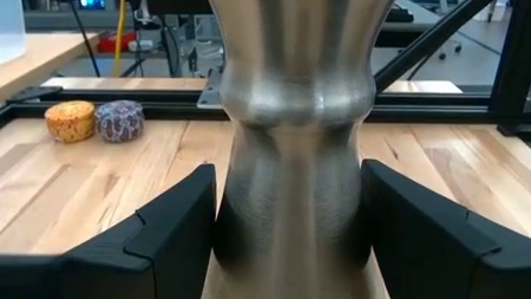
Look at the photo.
Operator: How far do the arm's fingertips sit from the stand at x=296, y=101?
Robot: ~4.0 cm
